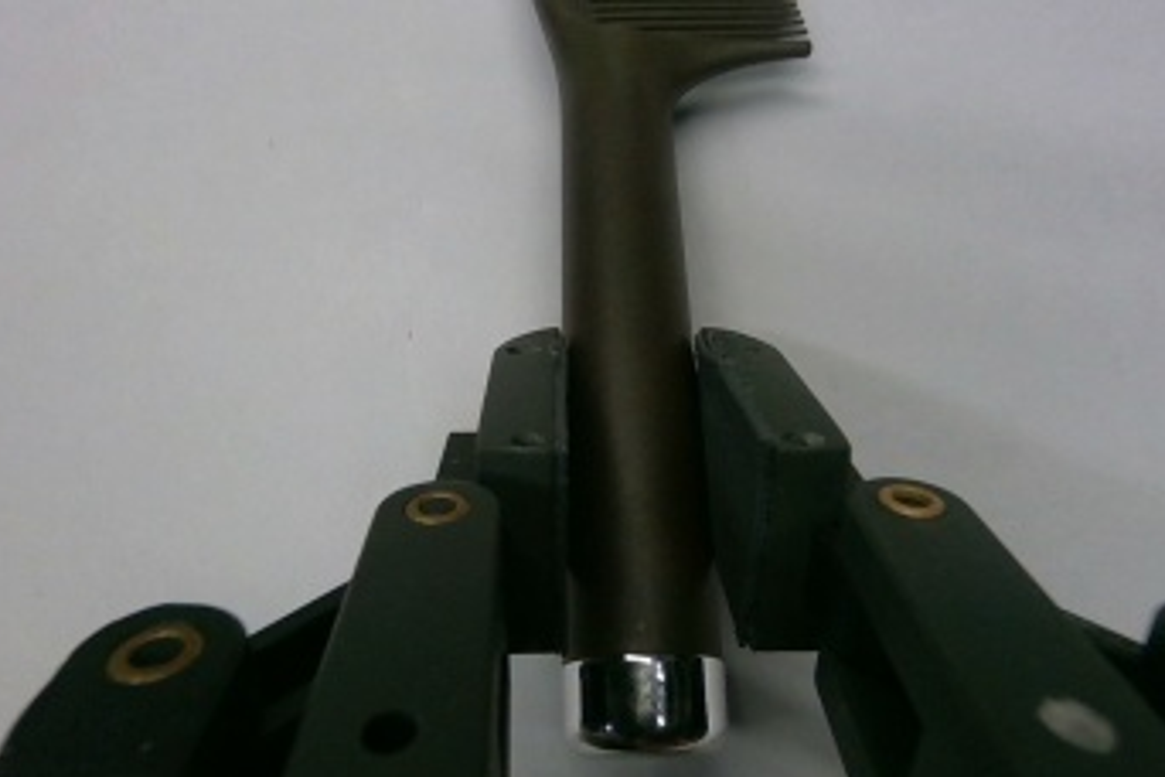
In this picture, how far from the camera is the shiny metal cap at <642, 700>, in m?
~0.073 m.
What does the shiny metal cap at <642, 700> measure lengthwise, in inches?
~0.6 in.
